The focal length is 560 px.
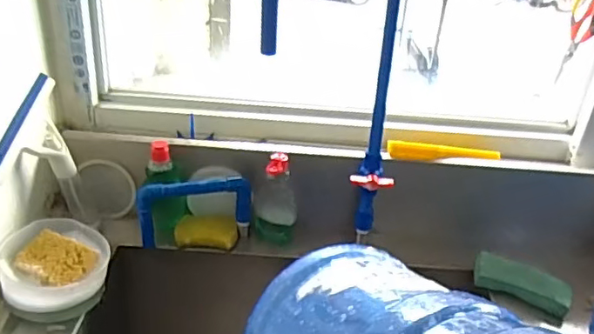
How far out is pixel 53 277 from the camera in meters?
0.75

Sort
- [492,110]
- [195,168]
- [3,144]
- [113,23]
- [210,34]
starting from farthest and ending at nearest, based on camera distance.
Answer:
[492,110] > [210,34] > [113,23] > [195,168] > [3,144]

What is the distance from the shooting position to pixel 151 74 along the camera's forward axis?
1.23 meters

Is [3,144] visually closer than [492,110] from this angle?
Yes

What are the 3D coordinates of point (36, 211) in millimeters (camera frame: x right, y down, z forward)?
(-407, 70, 878)

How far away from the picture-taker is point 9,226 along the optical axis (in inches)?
30.83

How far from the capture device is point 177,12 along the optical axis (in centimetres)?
123.0

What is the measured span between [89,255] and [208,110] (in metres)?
0.32

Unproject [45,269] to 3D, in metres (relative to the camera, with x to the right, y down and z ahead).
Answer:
(-0.340, 0.139, 0.761)

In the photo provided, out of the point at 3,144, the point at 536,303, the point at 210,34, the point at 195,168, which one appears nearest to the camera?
the point at 3,144

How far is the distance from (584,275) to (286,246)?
0.54 metres

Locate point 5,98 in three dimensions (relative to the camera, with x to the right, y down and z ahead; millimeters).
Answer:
(-396, -93, 764)

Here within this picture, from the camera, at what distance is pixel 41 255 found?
774 mm

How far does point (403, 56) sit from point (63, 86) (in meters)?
1.68

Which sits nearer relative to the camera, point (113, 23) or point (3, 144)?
point (3, 144)

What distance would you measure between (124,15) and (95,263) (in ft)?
1.89

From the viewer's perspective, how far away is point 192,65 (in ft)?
4.29

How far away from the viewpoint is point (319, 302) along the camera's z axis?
59.7 cm

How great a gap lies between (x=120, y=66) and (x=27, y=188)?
0.41 m

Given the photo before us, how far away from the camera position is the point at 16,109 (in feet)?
2.62

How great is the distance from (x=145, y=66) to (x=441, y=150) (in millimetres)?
667

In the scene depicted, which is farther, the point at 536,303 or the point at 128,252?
the point at 128,252

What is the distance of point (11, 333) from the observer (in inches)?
28.88
